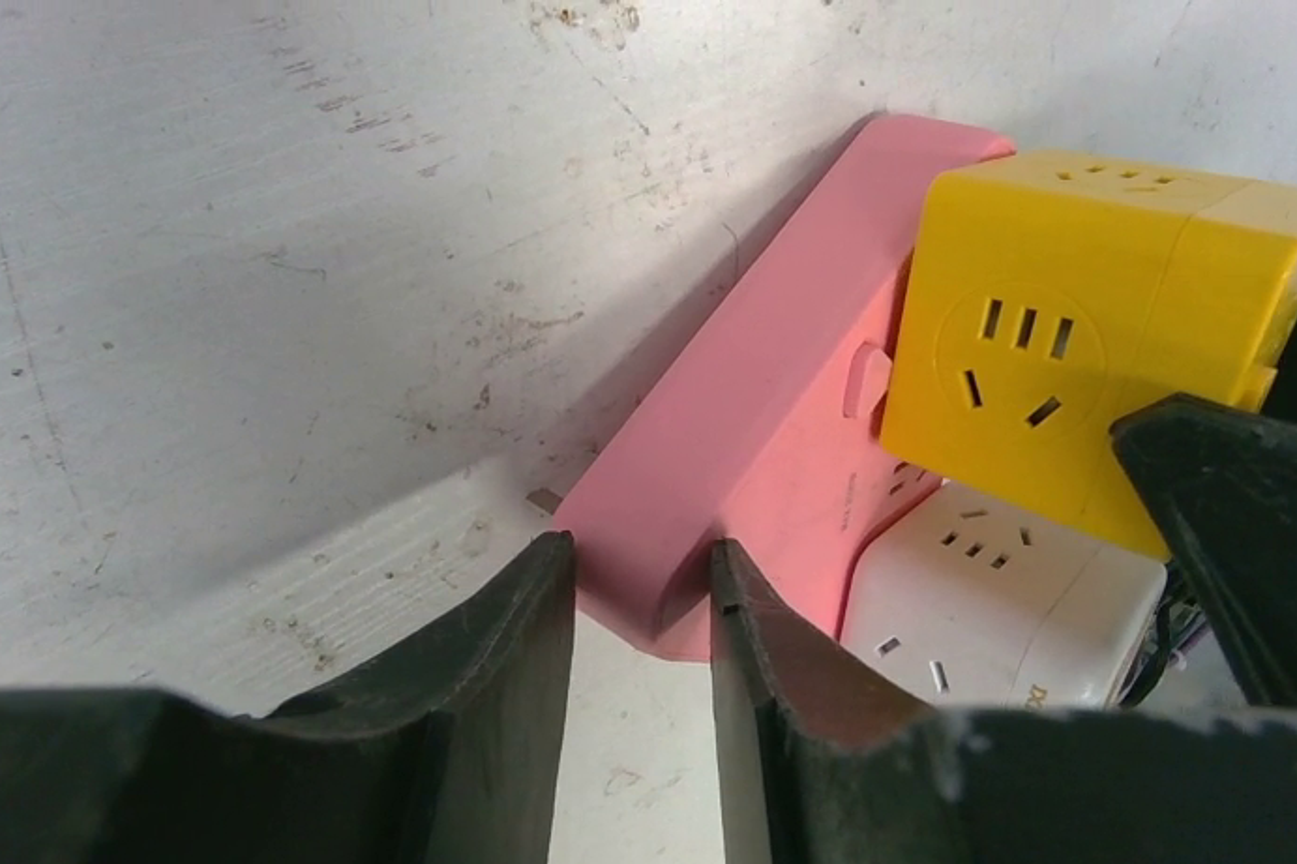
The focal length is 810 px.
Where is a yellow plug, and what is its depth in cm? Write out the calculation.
Location: (1112, 272)
Edges: (916, 246), (1268, 386)
Apparent size = sqrt((1268 - 916)^2 + (386 - 246)^2) = 379 px
Physical size ≈ 6.3 cm
Depth = focal length * physical size / apparent size = 810 * 6.3 / 379 = 13.5 cm
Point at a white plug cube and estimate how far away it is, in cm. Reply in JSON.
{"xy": [1001, 604], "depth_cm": 18.0}
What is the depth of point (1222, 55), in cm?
26.9
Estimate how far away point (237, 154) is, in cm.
11.9
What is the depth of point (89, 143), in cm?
10.9
